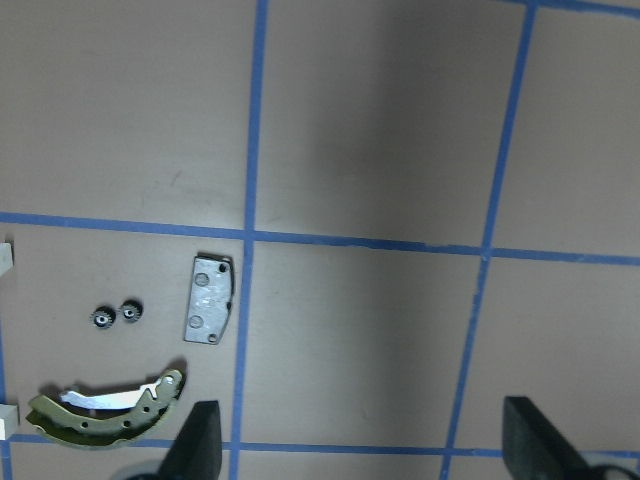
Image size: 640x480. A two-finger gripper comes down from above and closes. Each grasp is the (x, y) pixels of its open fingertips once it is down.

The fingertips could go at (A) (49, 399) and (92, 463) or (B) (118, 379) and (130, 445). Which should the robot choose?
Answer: B

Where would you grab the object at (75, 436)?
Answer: [[97, 379], [127, 447]]

